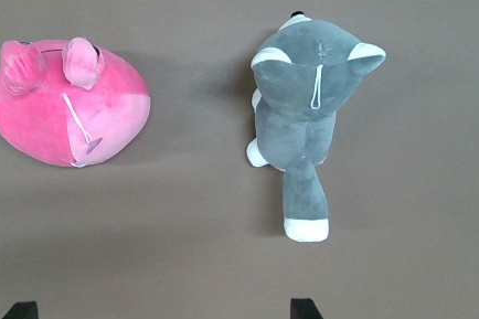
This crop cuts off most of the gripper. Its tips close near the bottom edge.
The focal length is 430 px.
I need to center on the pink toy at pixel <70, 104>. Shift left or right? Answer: To reach the pink toy at pixel <70, 104>, the hand has to go left.
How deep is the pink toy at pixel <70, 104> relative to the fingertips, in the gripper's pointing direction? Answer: Along the tool axis, the pink toy at pixel <70, 104> sits beyond the tool tip by 29.6 centimeters.
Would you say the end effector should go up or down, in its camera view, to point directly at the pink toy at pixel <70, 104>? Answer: As shown by the wrist cam, the gripper reaches the pink toy at pixel <70, 104> in aim by moving up.
